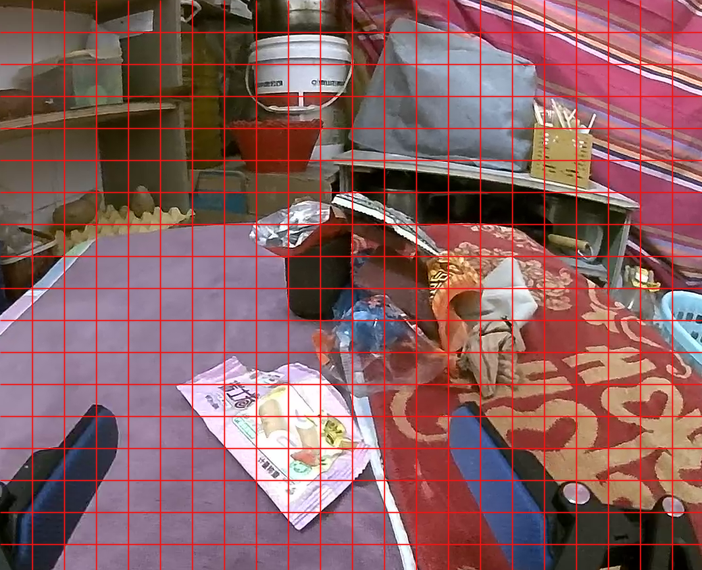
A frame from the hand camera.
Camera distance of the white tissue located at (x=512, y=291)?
32 centimetres

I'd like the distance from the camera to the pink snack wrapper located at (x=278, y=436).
20 centimetres

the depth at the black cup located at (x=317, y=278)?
34 centimetres

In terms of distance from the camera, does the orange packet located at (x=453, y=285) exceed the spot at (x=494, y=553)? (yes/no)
Yes

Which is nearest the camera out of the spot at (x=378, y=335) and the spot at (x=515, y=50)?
The spot at (x=378, y=335)

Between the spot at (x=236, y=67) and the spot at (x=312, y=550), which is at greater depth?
The spot at (x=236, y=67)

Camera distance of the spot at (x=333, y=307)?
34 centimetres

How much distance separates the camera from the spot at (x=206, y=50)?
94 centimetres

